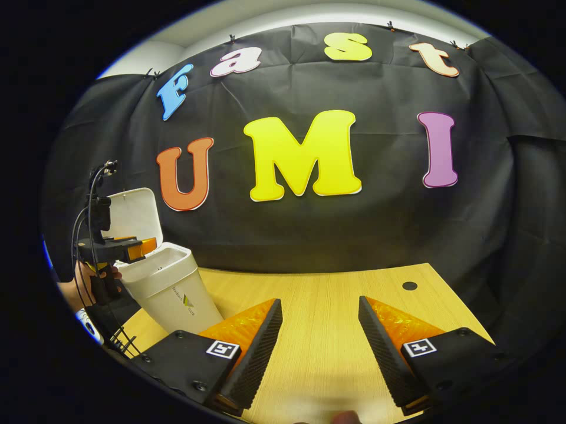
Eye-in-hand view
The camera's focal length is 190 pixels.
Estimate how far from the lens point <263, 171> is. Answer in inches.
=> 23.6
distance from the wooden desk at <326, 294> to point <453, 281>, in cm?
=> 64.6
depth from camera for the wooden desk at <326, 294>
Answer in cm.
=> 57.5
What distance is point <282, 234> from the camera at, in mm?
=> 653
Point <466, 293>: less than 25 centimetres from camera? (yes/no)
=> No
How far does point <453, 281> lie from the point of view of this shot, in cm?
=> 54.8
